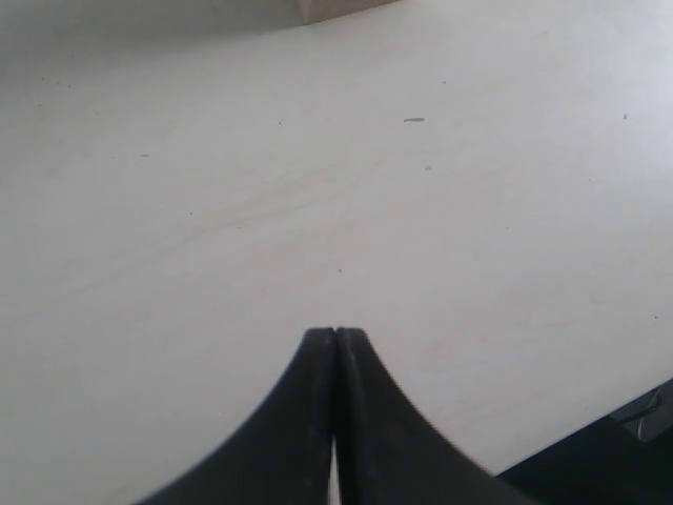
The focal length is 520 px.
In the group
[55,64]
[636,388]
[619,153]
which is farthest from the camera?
[619,153]

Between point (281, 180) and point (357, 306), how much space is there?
0.088 meters

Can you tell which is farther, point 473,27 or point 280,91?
point 473,27

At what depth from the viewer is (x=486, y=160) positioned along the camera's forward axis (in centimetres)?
33.4

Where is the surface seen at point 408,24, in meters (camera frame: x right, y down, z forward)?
(0.048, -0.133, 0.339)

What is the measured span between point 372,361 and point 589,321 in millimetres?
279

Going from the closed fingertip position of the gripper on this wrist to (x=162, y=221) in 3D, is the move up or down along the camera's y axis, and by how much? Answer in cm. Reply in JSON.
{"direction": "up", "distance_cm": 3.6}

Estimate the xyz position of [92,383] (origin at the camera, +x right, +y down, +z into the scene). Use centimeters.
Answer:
(-12.9, 8.2, 27.7)

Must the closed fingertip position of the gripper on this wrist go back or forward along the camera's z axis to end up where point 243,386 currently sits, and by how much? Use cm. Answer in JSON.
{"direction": "forward", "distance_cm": 17.0}

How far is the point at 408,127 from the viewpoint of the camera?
328mm

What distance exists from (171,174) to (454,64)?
0.631 feet

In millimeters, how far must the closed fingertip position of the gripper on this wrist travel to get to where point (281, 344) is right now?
183

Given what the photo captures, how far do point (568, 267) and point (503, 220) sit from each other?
0.052 metres

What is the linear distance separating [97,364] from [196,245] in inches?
3.17

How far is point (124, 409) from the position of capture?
278mm

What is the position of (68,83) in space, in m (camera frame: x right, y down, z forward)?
(-0.151, -0.083, 0.297)

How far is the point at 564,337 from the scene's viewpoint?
325mm

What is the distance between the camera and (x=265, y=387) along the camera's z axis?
0.291 meters

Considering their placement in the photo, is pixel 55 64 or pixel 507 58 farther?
pixel 507 58

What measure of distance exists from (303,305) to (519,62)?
21.6 centimetres

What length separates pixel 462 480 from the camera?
0.208 feet

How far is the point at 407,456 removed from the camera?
6.9 cm

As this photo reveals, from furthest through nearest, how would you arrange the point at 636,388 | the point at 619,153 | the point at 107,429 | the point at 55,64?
the point at 619,153, the point at 636,388, the point at 55,64, the point at 107,429

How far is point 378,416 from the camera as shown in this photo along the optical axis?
80mm

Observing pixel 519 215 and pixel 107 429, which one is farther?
pixel 519 215

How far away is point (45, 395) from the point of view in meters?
0.273

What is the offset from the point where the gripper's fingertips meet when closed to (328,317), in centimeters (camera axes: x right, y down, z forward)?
(-0.5, 2.0, 18.3)
